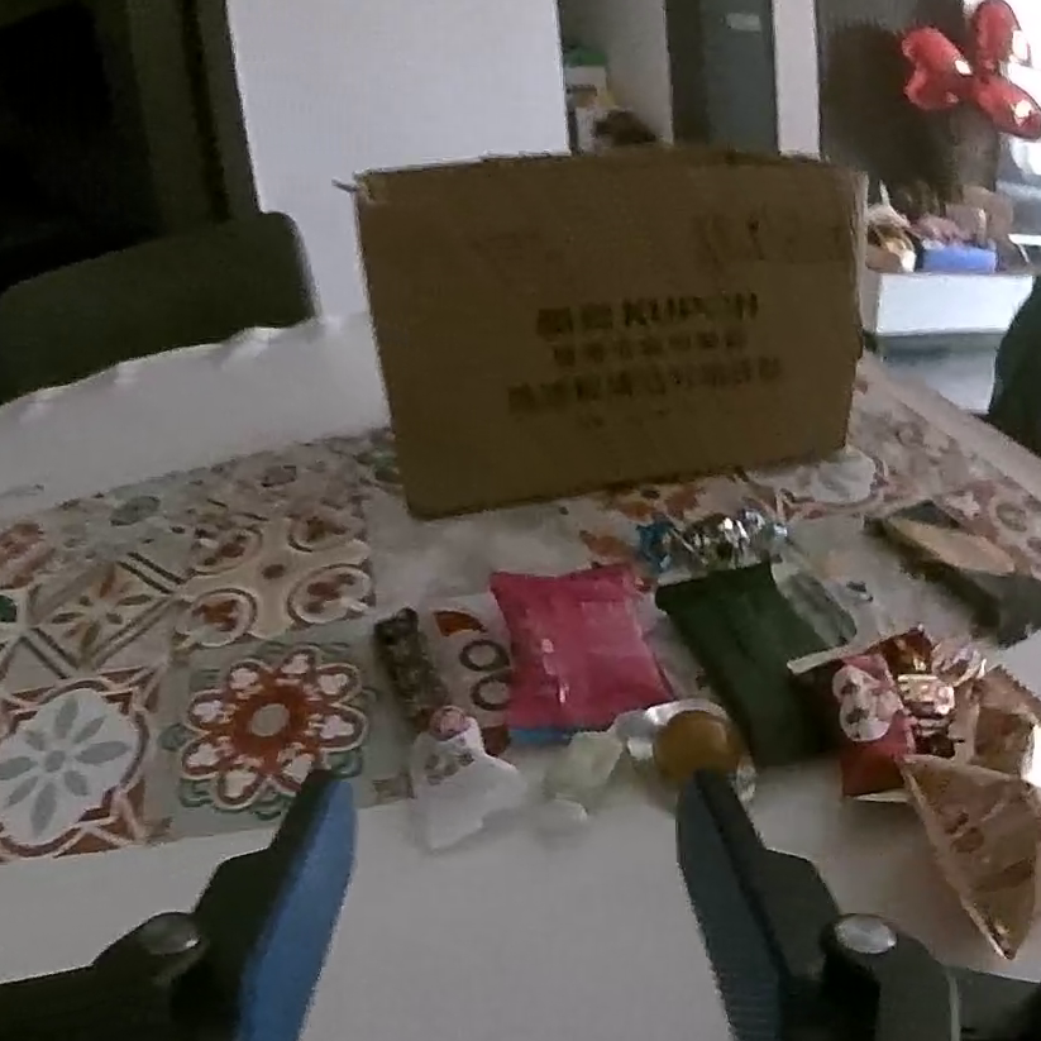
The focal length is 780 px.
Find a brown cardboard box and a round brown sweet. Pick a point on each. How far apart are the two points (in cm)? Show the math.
Brown cardboard box: pixel (639, 314), depth ≈ 32.0 cm
Round brown sweet: pixel (696, 743), depth ≈ 22.8 cm
Offset in the image plane ≈ 16.6 cm
Depth offset = 32.0 - 22.8 = 9.2 cm
Straight-line distance = √(offset in the image plane² + depth offset²) = √(16.6² + 9.2²) = 19.0 cm
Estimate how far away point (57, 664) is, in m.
0.30
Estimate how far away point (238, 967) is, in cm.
7.2
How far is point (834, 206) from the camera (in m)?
0.30
